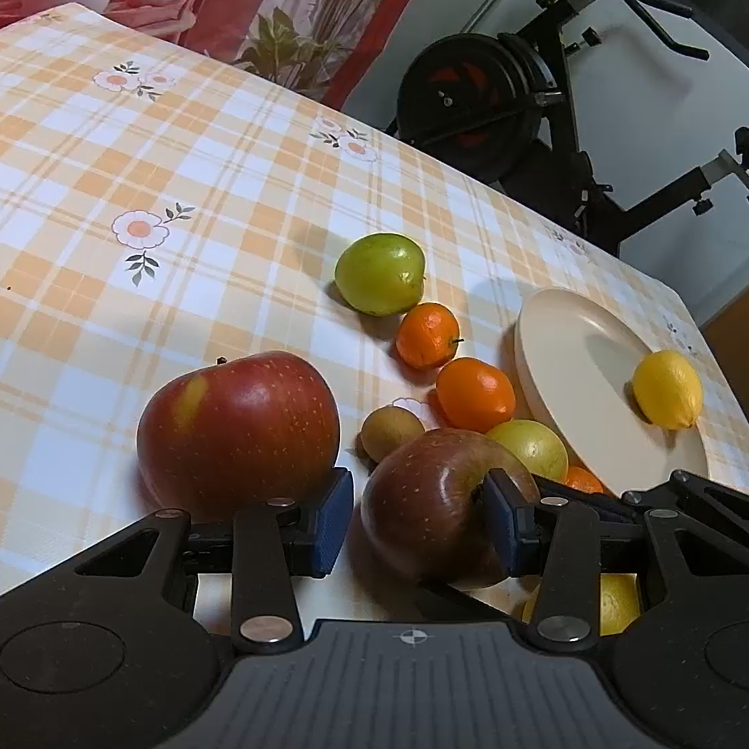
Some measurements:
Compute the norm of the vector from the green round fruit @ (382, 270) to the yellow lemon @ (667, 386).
Roughly 0.232 m
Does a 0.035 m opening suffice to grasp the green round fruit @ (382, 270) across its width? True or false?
False
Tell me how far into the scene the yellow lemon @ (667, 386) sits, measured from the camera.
Roughly 0.342 m
